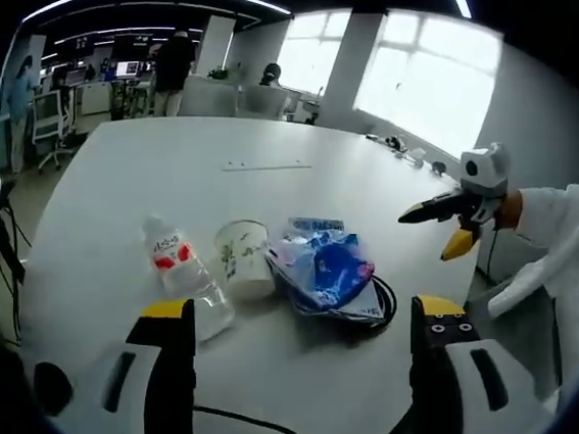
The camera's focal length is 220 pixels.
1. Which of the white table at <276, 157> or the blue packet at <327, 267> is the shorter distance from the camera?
the blue packet
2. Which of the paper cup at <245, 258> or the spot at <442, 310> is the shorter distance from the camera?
the spot at <442, 310>
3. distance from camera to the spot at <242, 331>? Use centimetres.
around 20.9 cm
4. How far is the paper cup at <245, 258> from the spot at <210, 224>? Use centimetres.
around 13.9 cm
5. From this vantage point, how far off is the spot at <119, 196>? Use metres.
around 0.319 m
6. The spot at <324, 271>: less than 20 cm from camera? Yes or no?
no
